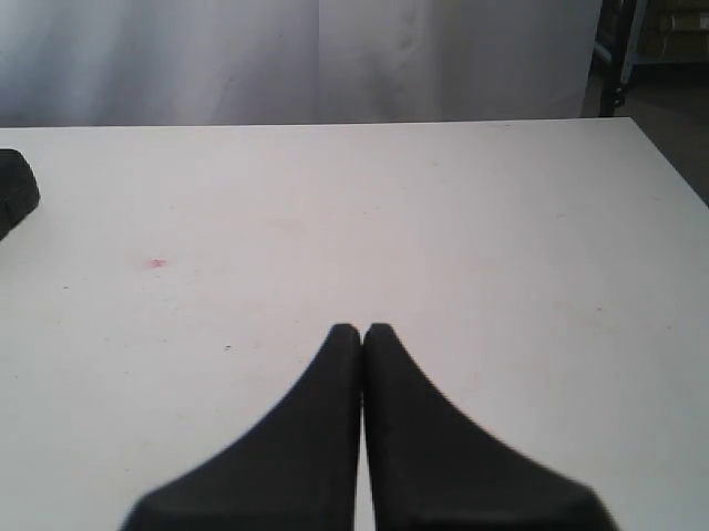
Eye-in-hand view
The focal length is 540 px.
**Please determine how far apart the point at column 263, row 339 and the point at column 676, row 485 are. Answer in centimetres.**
25.4

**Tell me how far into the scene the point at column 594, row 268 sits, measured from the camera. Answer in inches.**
16.9

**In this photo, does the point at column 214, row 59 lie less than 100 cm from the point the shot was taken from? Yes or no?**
Yes.

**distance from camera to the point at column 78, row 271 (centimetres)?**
45.2

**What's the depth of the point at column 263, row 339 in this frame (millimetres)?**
379

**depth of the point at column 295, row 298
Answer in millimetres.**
414

